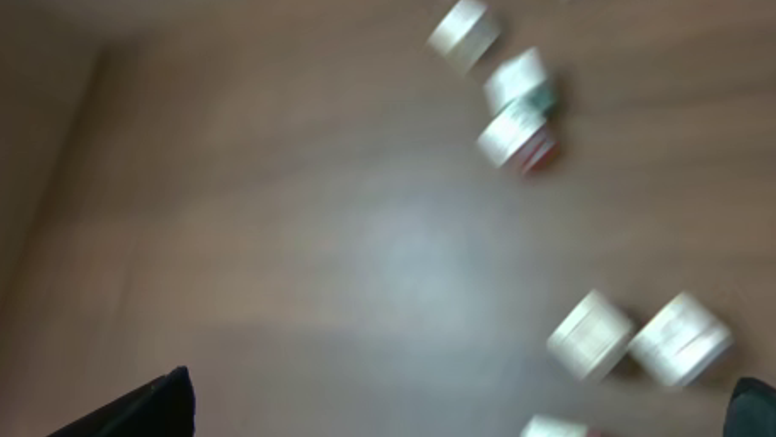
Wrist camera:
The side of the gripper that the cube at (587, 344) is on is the right.
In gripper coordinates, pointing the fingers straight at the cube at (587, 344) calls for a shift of 7 cm right and 12 cm down.
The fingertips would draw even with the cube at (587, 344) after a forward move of 16 cm.
